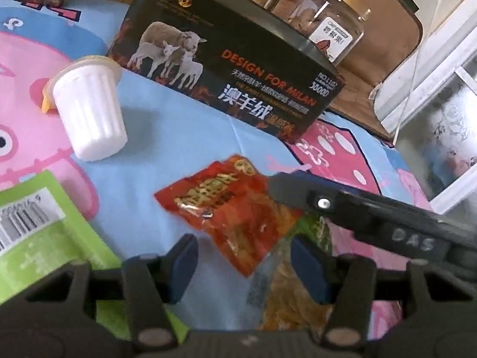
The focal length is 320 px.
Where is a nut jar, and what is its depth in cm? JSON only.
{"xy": [330, 16], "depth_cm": 39.9}
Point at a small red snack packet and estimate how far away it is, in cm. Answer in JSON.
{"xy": [225, 200], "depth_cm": 19.4}
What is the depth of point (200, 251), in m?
0.166
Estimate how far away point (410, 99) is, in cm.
69.6
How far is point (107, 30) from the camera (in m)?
0.258
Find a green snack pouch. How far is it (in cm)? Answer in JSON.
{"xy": [14, 237], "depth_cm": 9.7}
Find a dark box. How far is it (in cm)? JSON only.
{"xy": [190, 34], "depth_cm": 22.7}
